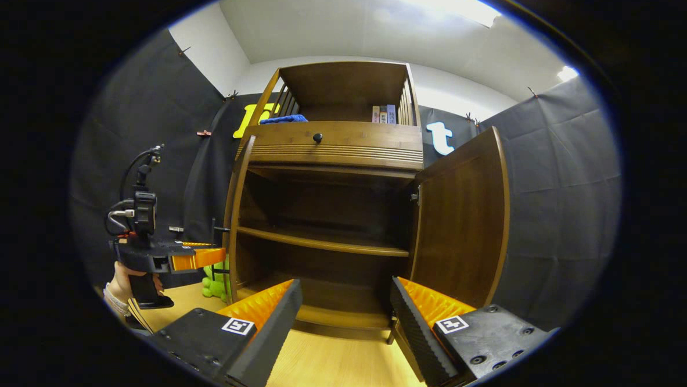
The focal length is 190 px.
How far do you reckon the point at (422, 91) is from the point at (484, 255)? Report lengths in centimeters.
195.8

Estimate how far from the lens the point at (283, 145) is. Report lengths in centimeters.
51.9

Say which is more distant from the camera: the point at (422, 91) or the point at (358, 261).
point at (422, 91)

